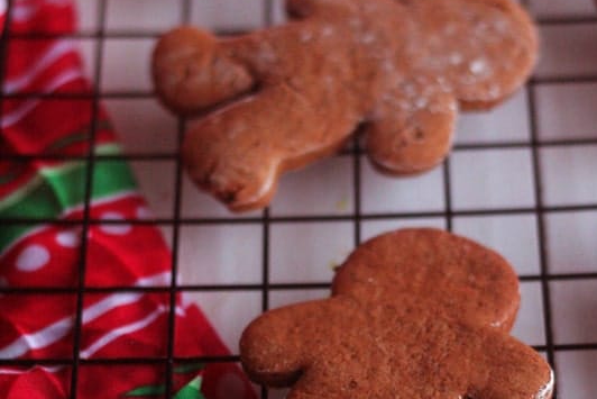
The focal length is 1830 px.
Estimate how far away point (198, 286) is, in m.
0.396
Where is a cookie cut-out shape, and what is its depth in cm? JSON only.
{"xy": [341, 79], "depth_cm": 40.2}
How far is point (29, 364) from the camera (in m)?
0.379
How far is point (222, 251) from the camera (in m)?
0.406
